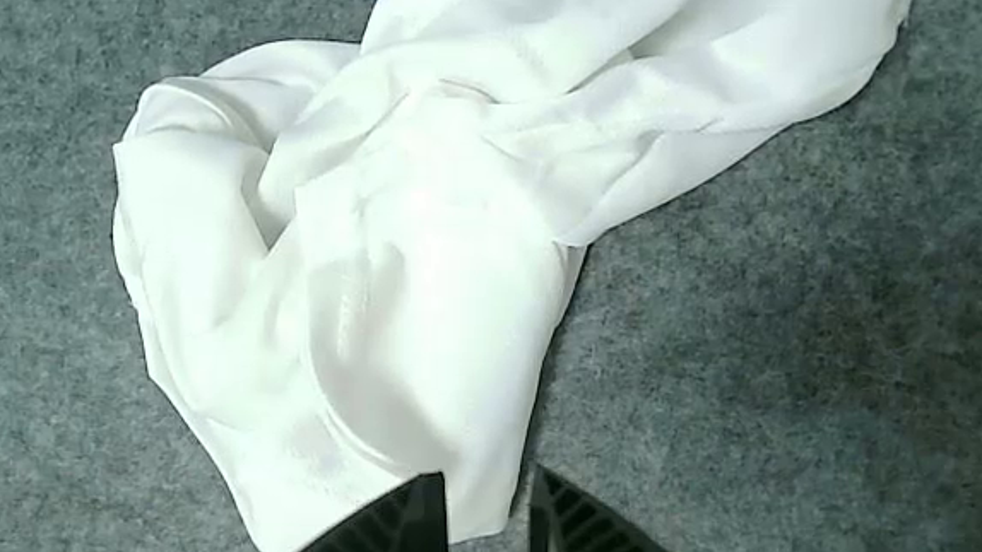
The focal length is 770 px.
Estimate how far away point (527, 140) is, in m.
0.198
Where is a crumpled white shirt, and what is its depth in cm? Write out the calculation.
Position in the image: (409, 243)
Edges: (164, 391), (909, 9)
Size in pixels = sqrt((909 - 164)**2 + (391 - 9)**2) = 837 px
Actual size ~ 24.2 cm
Depth = focal length * actual size / size in pixels = 770 * 24.2 / 837 = 22.3 cm
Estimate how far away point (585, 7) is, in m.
0.190
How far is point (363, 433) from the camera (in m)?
0.198
